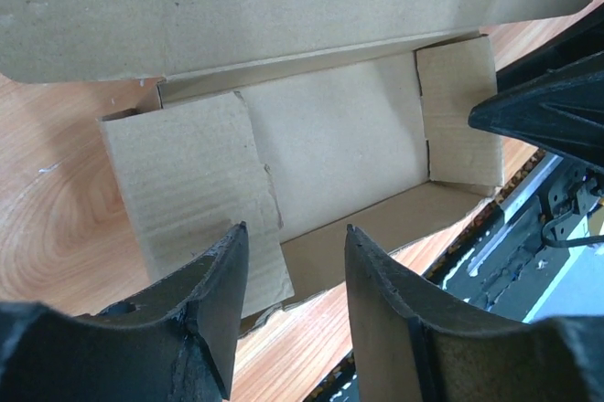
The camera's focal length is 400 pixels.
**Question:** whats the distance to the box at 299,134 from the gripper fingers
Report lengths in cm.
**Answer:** Close to 8.3 centimeters.

